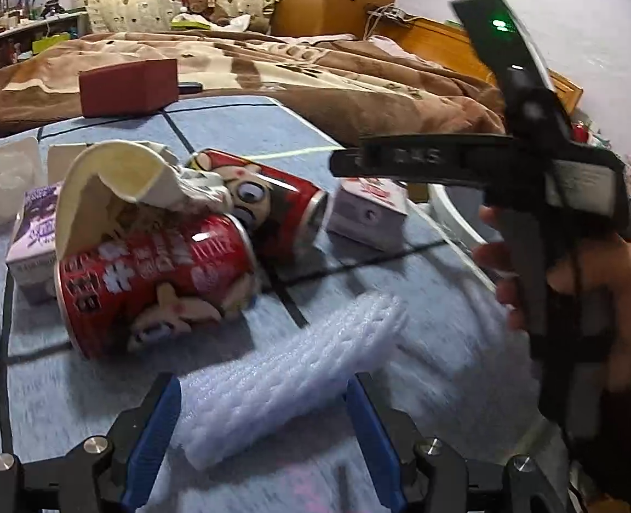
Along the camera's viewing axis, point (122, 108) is 0.328 metres out.
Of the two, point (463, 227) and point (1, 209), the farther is point (463, 227).
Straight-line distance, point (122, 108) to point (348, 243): 0.314 metres.
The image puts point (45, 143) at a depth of 0.272 metres.
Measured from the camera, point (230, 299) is 0.140 metres away.
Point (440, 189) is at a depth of 0.341 metres.
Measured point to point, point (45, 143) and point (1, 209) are 0.167 metres apart.
